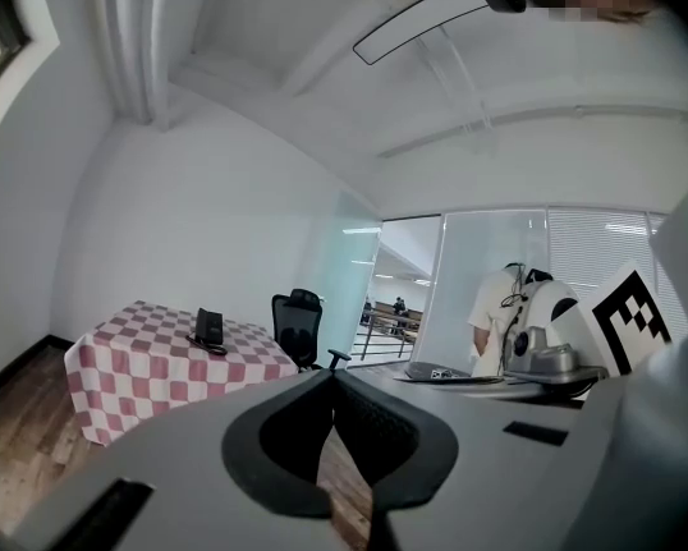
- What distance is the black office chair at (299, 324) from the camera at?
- about 1.66 m
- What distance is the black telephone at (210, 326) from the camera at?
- about 0.72 m
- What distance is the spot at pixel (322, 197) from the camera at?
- about 2.15 m
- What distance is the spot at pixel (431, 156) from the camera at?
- about 2.35 m
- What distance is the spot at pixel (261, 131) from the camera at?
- about 1.59 m
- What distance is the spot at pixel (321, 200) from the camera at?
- about 2.15 m
